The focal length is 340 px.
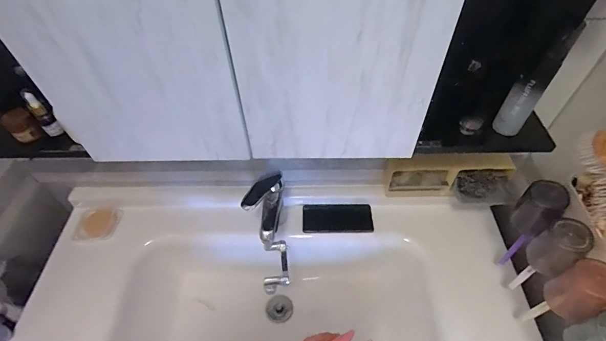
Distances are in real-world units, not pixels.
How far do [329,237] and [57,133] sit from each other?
0.561m

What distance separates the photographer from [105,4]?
0.433 m

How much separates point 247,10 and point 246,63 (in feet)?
0.204

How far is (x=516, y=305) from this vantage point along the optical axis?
0.657m

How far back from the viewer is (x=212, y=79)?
41.3 cm

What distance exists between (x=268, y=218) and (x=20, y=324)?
1.756ft

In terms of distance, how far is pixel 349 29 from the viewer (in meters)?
0.363

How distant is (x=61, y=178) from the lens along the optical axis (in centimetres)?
79.6

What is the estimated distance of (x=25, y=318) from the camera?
2.229ft

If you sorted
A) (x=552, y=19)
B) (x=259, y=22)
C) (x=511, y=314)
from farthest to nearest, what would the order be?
(x=511, y=314), (x=552, y=19), (x=259, y=22)

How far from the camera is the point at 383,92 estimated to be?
0.427 m

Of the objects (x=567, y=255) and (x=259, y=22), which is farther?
(x=567, y=255)

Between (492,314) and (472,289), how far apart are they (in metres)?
0.054

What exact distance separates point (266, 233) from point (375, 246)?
270 mm

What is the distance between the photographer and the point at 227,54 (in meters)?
0.385

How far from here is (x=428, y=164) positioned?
0.700 metres

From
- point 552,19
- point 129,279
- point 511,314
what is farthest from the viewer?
point 129,279

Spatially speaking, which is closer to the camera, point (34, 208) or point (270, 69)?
point (270, 69)

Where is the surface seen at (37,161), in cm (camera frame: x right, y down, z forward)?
(-57.0, -1.9, 73.0)

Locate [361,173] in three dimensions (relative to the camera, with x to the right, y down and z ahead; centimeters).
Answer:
(13.2, 0.6, 77.2)

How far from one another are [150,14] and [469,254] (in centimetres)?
70.1

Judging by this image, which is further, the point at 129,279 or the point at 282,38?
the point at 129,279

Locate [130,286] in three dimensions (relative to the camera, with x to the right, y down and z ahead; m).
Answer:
(-0.383, 0.258, 0.754)
